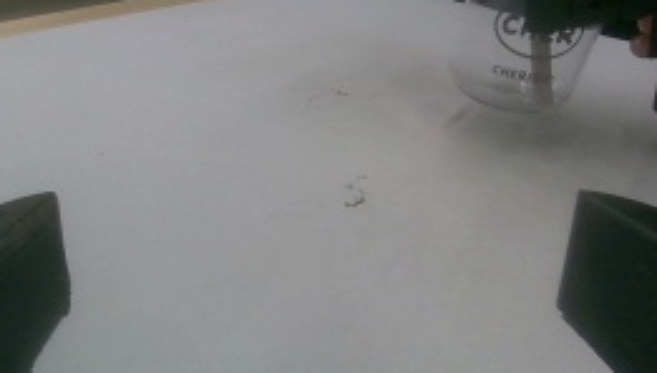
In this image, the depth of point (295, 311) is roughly 20 centimetres.
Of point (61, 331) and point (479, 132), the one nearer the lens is point (61, 331).
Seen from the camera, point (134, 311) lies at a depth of 18 centimetres.
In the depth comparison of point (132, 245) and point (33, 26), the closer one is point (132, 245).
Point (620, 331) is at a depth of 9 centimetres.
